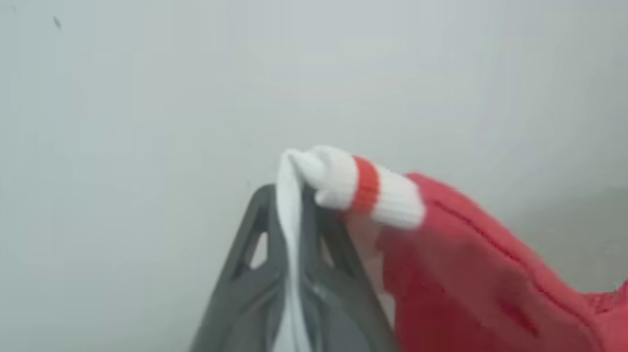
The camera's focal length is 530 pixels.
Depth reading at the spot at pixel <33, 350> (mm)?
Answer: approximately 477mm
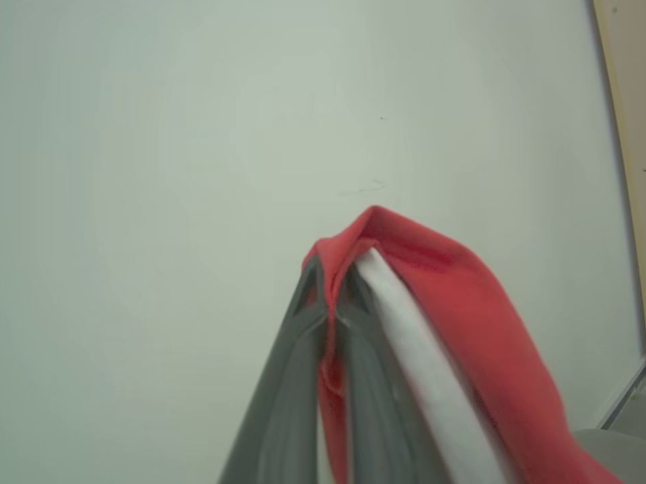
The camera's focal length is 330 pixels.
Depth reading at the spot at pixel <231, 157> (mm)?
Answer: approximately 440mm
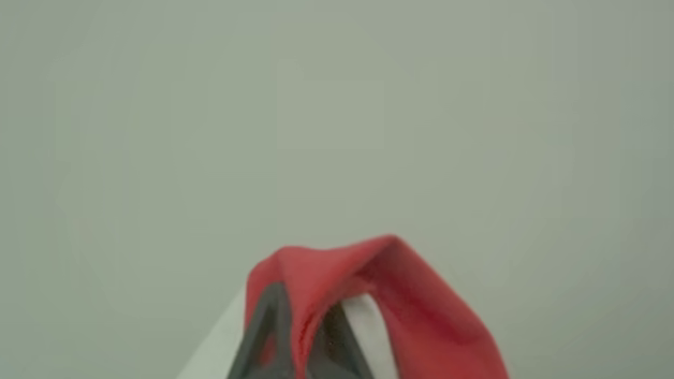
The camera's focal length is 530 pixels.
Depth reading at the white wall at <341, 35> (mm)?
Answer: approximately 479mm
